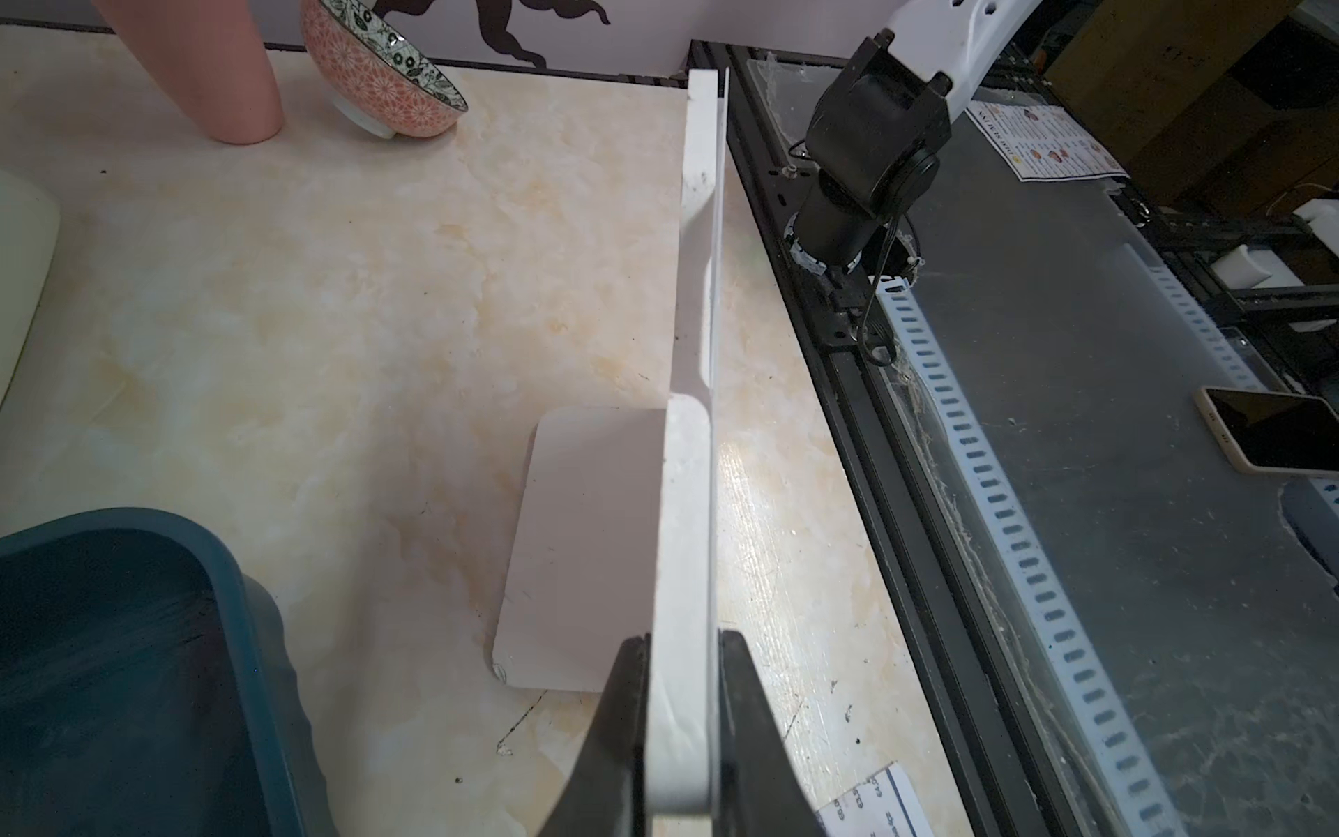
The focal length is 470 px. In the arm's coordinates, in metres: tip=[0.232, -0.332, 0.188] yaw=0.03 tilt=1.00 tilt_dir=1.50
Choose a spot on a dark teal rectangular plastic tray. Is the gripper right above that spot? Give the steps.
Dark teal rectangular plastic tray: at (219, 556)
Going straight down, the gripper lands at: (674, 667)
Gap right in the image ≈ -0.162 m
Gap up in the image ≈ 0.039 m
Image right, in the arm's axes = (cos(yaw), sin(yaw)) = (cos(0.03), sin(0.03)) = (1.000, 0.030)
Image up, in the arm's axes = (-sin(yaw), cos(yaw)) = (-0.030, 1.000)
Move = gap right × image right + gap up × image up = -0.162 × (1.000, 0.030) + 0.039 × (-0.030, 1.000) = (-0.163, 0.034) m
New position = tip + move = (0.232, -0.332) + (-0.163, 0.034) = (0.069, -0.298) m
Distance to move = √((-0.163)² + 0.034²) = 0.167 m
Lined up (within 0.02 m)? 0.167 ≥ 0.02, so no
